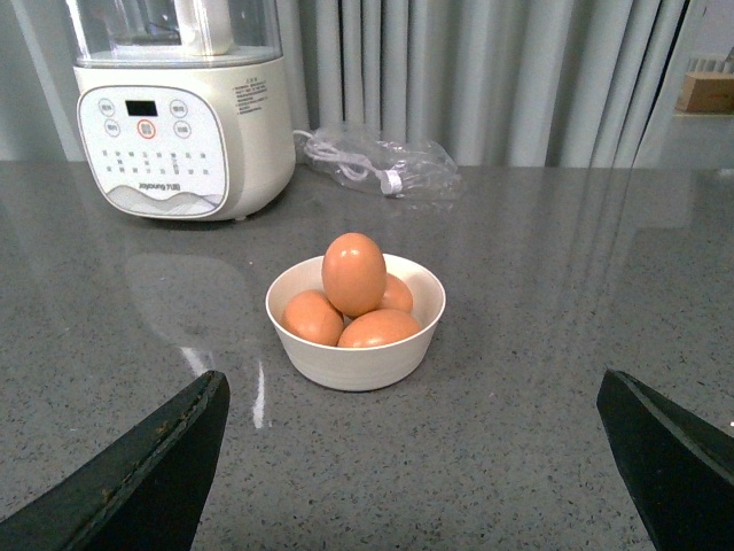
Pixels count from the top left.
What forward advance puts the fingertips level with the white bowl near 354,365? (in centimetres) About 13.1 cm, forward only.
find the forward offset of the egg near 354,273 from the fingertips along the tool axis
(in centimetres) I'd say 17.2 cm.
How far sideways must you move the gripper to be aligned with the white bowl near 354,365? (in centimetres) 1.6 cm left or so.
Would the tool's pointing direction hit within 4 cm of the egg near 354,273? Return a boolean. False
